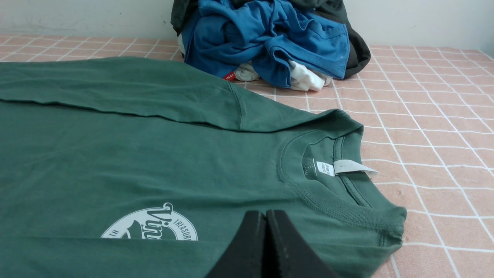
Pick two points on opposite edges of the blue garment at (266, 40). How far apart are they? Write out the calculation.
Physical size ≈ 26.1 cm
Endpoints: (184, 27), (348, 54)
Size in the image = sqrt((348 - 184)^2 + (54 - 27)^2) = 166 px
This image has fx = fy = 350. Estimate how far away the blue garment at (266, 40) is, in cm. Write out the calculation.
Distance from the camera = focal length * physical size / size in the image = 350 * 26.1 / 166 = 55.0 cm
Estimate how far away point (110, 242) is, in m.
0.286
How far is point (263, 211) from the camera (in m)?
0.320
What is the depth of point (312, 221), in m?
0.312
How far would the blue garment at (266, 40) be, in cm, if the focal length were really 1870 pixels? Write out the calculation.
Distance from the camera = focal length * physical size / size in the image = 1870 * 26.1 / 166 = 294.0 cm
